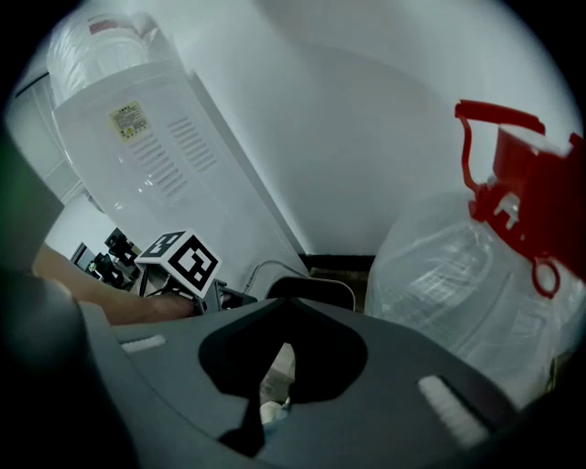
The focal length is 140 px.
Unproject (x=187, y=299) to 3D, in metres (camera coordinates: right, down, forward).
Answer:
(-0.121, 0.075, 0.125)

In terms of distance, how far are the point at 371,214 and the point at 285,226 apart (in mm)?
248

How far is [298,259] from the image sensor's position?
491mm

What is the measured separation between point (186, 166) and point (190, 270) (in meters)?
0.192

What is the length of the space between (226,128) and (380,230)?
45.0 cm

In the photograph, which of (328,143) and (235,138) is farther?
(235,138)

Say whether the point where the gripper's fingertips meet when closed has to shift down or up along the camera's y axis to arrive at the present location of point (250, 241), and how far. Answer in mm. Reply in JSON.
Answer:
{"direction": "up", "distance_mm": 32}

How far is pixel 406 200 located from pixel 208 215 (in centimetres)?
40.9

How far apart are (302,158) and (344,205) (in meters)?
0.147

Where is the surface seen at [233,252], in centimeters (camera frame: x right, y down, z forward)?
(-13.6, 4.4, 29.4)

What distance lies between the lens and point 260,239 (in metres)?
0.354

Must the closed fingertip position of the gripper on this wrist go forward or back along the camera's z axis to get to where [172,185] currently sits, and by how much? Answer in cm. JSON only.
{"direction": "forward", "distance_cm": 7.8}

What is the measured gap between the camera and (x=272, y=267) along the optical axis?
0.395 m

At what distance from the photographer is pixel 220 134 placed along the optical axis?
0.792 ft

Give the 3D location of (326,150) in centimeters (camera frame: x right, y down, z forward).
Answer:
(6.3, -15.7, 23.9)

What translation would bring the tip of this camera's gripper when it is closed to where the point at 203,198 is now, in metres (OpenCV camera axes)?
(-0.164, -0.119, 0.127)

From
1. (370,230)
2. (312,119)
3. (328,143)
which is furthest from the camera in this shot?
(370,230)

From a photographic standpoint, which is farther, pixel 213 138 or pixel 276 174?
pixel 276 174

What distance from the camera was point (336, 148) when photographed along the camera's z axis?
0.229 m

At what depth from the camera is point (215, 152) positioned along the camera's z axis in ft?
0.789

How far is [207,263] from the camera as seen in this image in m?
0.159

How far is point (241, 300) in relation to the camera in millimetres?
206

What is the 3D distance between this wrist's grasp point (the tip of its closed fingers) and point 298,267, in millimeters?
397

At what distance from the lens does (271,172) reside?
319 mm

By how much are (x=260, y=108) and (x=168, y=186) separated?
0.221m

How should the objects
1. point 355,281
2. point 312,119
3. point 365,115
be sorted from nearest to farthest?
1. point 365,115
2. point 312,119
3. point 355,281

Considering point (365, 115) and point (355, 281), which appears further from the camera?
point (355, 281)
